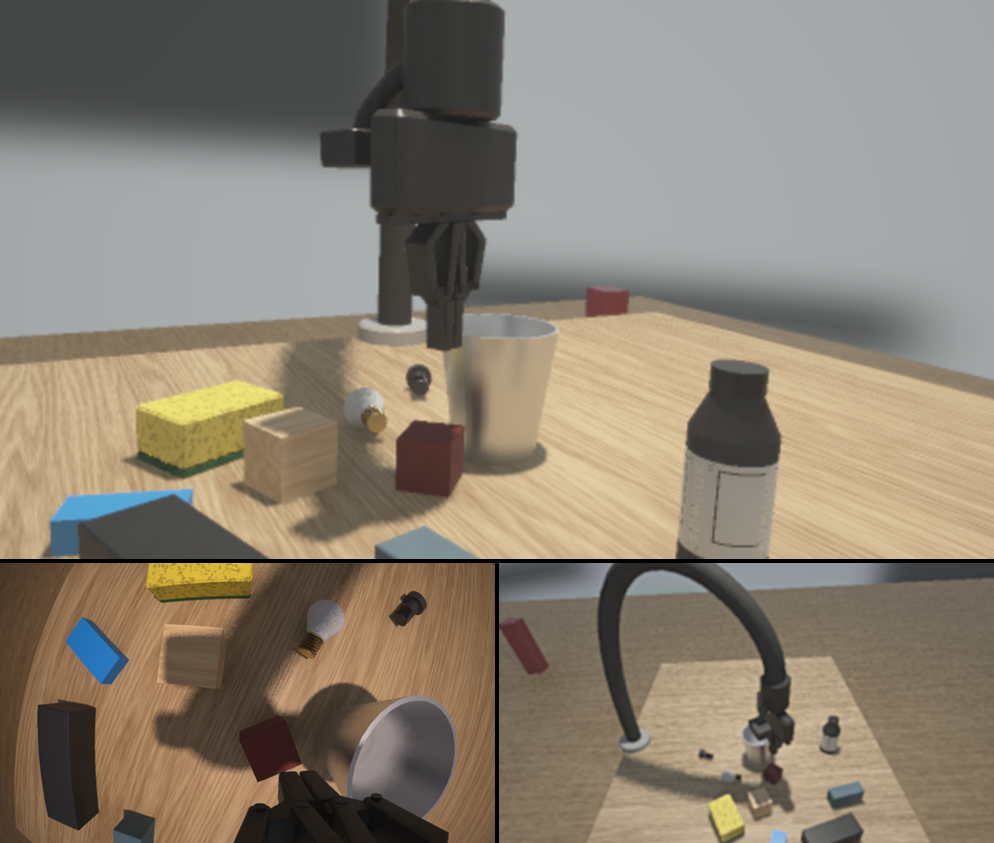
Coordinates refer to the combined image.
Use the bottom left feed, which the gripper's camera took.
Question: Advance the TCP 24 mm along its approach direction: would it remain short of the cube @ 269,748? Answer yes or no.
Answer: yes

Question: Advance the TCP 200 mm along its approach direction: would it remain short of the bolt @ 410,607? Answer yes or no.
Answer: no

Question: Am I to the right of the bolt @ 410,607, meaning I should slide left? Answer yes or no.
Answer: no

